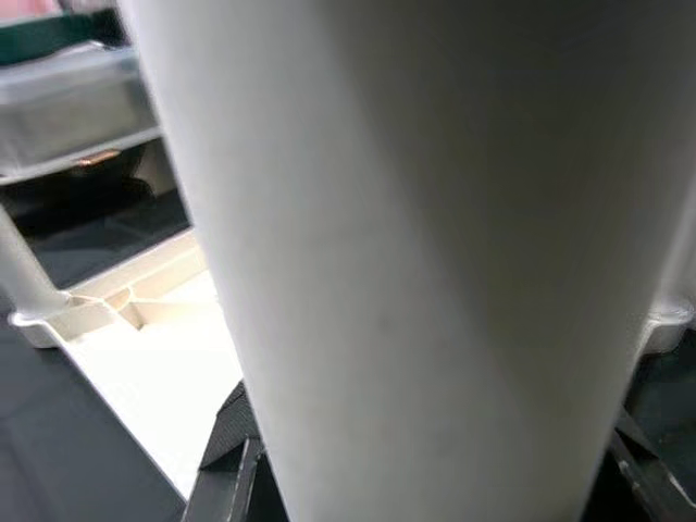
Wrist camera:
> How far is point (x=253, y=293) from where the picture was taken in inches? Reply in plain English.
From the viewpoint of this photo, point (x=253, y=293) is 2.1 inches away.
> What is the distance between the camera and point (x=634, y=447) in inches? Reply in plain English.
As far as I can tell, point (x=634, y=447) is 2.6 inches from the camera.
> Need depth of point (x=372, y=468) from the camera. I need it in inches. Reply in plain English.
Point (x=372, y=468) has a depth from the camera of 2.4 inches.
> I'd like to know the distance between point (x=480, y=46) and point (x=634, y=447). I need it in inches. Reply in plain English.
The real-world distance between point (x=480, y=46) and point (x=634, y=447) is approximately 2.5 inches.
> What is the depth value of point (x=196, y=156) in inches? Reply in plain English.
As far as I can tell, point (x=196, y=156) is 1.9 inches from the camera.
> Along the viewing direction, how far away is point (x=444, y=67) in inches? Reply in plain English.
Measured from the camera, point (x=444, y=67) is 1.5 inches away.
